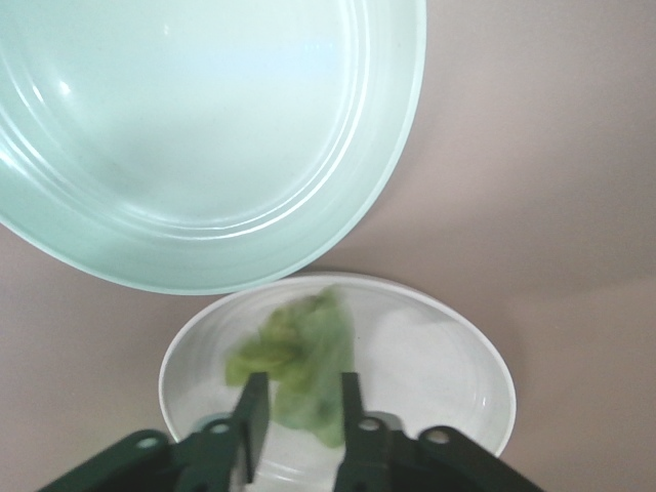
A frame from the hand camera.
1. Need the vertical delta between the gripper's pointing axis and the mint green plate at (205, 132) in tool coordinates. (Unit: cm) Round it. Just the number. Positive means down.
-11
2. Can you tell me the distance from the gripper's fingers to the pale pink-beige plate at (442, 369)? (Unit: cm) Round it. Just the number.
8
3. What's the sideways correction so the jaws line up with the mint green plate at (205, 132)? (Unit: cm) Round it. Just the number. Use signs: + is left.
4
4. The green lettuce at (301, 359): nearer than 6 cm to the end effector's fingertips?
yes
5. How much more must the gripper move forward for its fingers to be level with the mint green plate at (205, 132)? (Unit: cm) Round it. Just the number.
1
